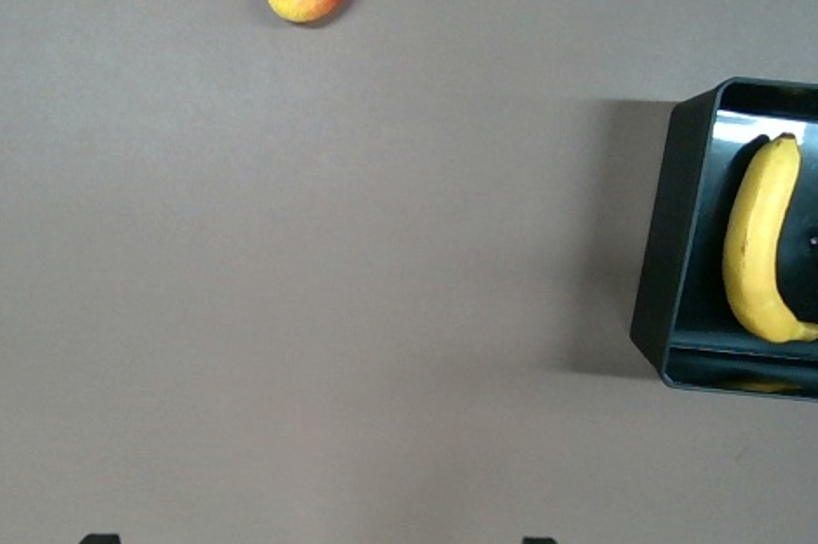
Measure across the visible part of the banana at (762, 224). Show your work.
Actual span ≈ 16.9 cm
Opposite edges: (754, 156), (776, 343)
Apparent span = √((776 − 754)² + (343 − 156)²) = 188 px
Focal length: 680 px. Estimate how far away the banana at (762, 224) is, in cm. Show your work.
Depth = focal length × actual span / apparent span = 680 × 16.9 / 188 = 61.1 cm
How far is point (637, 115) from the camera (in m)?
0.598
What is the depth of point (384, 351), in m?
0.654
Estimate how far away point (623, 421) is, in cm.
66.3
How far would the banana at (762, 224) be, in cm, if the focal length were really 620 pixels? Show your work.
Depth = focal length × actual span / apparent span = 620 × 16.9 / 188 = 55.7 cm
